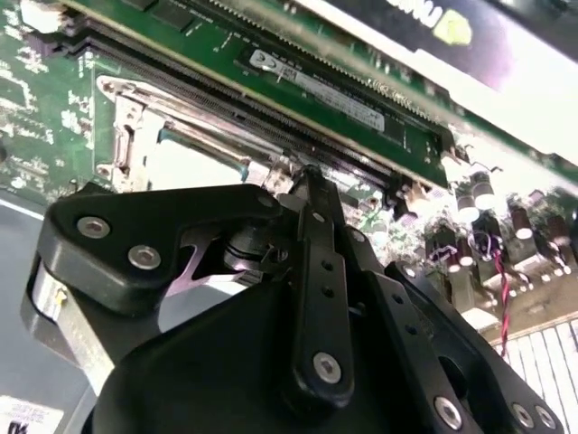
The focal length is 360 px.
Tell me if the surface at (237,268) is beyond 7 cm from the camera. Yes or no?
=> yes
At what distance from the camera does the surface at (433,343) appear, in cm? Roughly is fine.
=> about 11 cm
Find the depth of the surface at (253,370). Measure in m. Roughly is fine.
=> about 0.07 m
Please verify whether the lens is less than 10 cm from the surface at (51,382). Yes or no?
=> no
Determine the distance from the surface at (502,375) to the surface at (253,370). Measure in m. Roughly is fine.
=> about 0.07 m
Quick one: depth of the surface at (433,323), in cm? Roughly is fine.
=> about 11 cm
